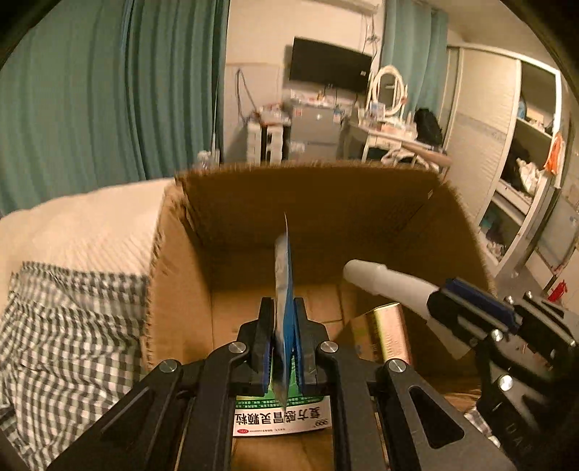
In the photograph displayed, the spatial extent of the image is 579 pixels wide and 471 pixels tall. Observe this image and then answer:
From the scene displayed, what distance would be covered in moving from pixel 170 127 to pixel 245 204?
1949mm

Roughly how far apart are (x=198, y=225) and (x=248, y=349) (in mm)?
167

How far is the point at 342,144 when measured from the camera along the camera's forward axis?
1.832 m

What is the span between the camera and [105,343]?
182 mm

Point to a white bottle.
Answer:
(384,282)

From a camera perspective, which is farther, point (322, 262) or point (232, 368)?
point (322, 262)

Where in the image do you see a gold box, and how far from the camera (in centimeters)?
(390,337), 17.5 centimeters

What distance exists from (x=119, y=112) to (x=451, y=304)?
2.127m

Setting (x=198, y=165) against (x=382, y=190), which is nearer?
(x=382, y=190)

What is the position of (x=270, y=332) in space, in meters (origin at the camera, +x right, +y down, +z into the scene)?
(-0.004, 0.036, 0.090)

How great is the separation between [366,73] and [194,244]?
6.803ft

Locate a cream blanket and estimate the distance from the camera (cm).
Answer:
(90, 217), 32.1 cm

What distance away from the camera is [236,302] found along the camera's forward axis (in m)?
0.250

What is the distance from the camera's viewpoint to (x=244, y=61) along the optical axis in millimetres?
1321

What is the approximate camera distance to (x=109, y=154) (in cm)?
123.4

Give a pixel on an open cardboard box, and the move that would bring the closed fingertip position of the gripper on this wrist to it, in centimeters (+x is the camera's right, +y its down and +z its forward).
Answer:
(253, 202), offset (-2.6, -7.7, 7.6)

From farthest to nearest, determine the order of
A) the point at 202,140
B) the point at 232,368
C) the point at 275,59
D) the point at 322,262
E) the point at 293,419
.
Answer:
the point at 202,140
the point at 275,59
the point at 322,262
the point at 293,419
the point at 232,368

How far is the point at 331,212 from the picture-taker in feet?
0.758

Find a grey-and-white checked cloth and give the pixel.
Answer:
(72, 325)

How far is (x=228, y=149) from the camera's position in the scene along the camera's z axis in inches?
71.60

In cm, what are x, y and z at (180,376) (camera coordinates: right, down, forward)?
(-3.5, 4.5, 6.2)

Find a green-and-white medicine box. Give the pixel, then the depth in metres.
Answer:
(282, 416), 0.133 metres

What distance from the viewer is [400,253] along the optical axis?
258 mm
